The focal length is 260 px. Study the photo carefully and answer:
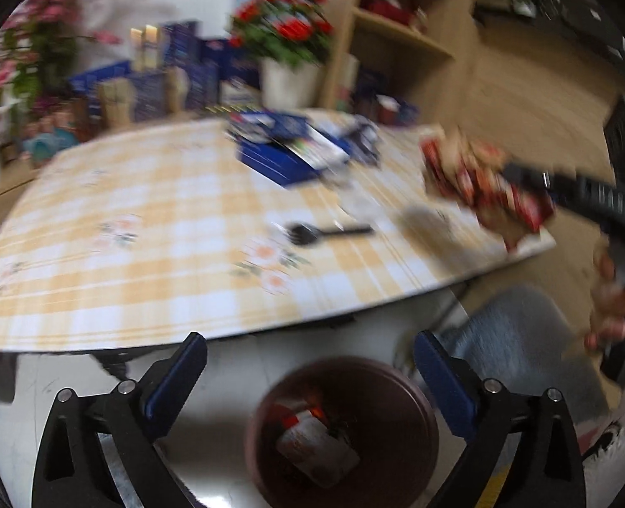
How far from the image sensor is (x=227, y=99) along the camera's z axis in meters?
0.748

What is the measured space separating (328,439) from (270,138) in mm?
574

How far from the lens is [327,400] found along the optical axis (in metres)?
0.470

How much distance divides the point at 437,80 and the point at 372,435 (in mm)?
1088

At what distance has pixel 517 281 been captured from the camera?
67.2 cm

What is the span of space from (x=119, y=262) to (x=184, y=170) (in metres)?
0.196

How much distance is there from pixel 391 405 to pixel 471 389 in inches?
14.53

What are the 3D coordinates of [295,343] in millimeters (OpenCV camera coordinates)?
(-47, 257, 708)

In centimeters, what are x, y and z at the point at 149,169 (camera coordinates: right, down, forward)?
(-26.1, -13.7, 33.8)

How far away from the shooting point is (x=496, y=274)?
0.757m

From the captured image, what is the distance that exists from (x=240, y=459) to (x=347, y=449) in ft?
0.851

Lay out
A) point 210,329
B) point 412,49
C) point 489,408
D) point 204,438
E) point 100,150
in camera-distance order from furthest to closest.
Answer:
point 412,49
point 204,438
point 100,150
point 210,329
point 489,408

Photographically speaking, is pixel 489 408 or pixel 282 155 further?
pixel 282 155

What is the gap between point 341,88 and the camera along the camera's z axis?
2.114 ft

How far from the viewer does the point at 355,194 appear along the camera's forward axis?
0.366 meters

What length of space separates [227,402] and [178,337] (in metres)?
0.500

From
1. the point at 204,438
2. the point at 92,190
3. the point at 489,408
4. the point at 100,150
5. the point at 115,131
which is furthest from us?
the point at 115,131

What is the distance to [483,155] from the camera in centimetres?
16.0

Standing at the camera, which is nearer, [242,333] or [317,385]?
[242,333]

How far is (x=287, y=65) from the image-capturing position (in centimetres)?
52.9

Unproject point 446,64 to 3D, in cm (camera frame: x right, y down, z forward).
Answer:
(47.3, -66.9, 62.7)

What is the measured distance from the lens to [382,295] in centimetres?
23.9
